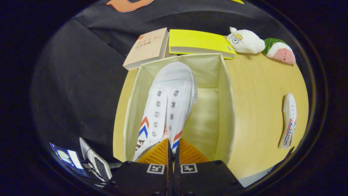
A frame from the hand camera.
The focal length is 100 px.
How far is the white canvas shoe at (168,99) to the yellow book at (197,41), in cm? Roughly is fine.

31 cm

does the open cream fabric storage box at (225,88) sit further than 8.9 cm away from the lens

yes

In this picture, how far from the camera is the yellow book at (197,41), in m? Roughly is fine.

0.29 m

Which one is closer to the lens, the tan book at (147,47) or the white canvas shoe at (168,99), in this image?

the white canvas shoe

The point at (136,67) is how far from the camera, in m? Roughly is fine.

0.33 m

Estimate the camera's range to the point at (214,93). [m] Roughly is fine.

0.28 m

